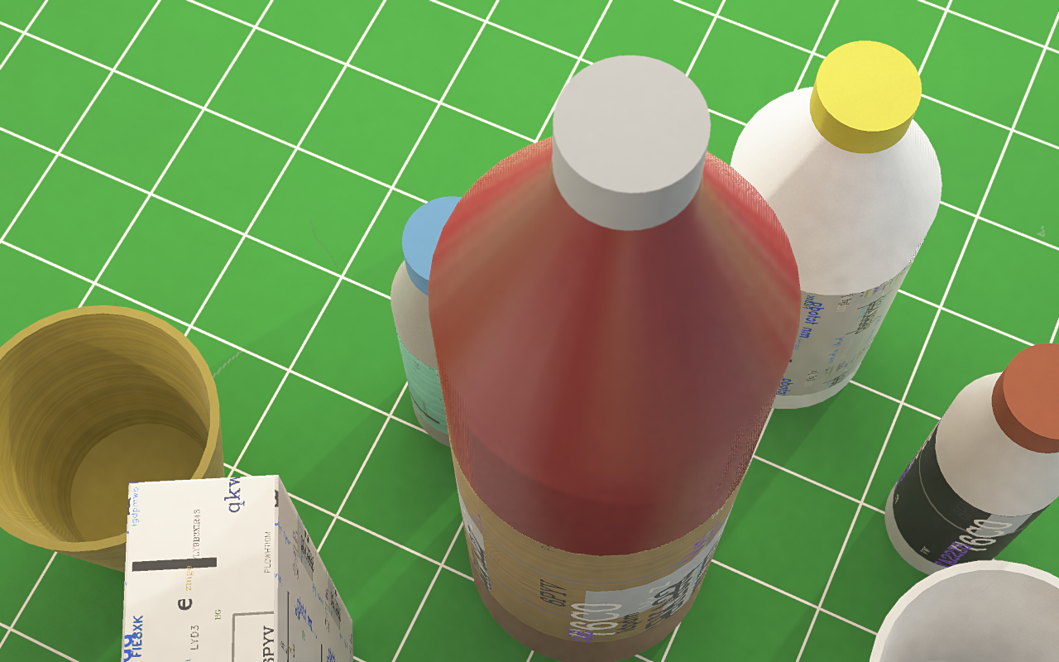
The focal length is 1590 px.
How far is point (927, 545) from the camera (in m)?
0.561
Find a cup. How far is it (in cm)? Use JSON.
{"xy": [99, 425], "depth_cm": 59.6}
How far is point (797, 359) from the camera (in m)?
0.563
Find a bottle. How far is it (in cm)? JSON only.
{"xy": [607, 361], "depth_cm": 33.9}
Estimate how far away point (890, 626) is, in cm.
49.2
